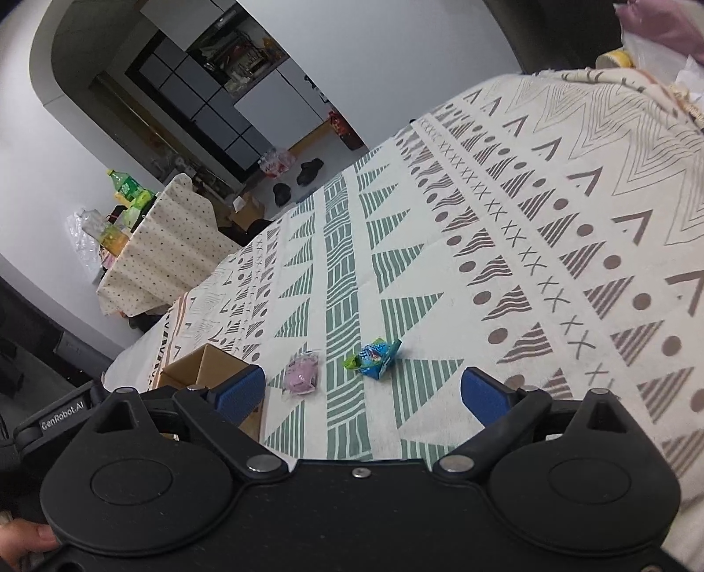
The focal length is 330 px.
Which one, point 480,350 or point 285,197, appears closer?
point 480,350

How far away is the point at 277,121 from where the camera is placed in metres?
2.475

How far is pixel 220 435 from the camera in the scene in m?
0.064

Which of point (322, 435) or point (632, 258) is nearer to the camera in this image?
point (632, 258)

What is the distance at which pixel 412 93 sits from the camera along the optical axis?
135.3 cm

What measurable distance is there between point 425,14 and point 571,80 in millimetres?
1154

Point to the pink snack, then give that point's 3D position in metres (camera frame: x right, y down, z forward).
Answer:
(302, 372), at (-0.065, 0.093, 0.357)

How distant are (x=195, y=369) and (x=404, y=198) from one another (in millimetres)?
392

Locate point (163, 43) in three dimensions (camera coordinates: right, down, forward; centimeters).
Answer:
(-193.3, -239.4, 206.6)

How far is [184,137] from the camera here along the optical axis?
2.839 m

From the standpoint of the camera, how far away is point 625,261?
0.680 feet

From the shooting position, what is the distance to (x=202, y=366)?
0.342m

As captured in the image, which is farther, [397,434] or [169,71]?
[169,71]

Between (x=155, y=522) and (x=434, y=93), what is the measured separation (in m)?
1.688

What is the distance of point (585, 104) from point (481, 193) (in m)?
0.195

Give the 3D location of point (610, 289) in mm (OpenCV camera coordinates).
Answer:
(199, 0, 207)

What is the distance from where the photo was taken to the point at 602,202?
0.823 ft

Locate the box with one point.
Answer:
(198, 365)

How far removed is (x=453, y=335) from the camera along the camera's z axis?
0.949ft
